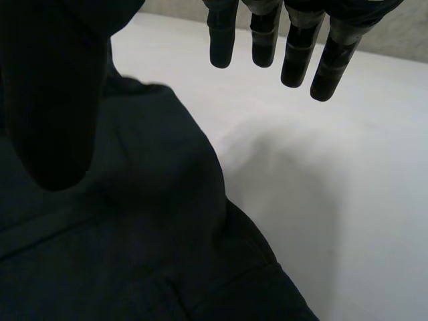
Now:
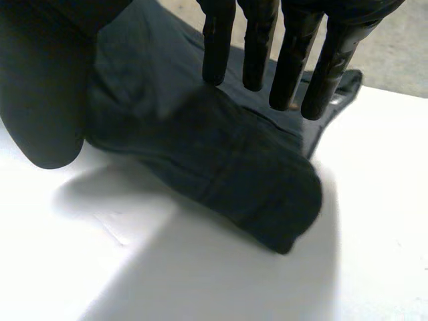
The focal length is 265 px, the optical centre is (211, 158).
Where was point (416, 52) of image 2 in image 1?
out of view
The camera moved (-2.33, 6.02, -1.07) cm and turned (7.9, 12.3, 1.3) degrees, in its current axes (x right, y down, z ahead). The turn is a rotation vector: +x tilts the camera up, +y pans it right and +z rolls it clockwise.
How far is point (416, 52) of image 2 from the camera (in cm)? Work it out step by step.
Same point in image 1: out of view, so can't triangulate
Depth by eye ≈ 51.9 cm
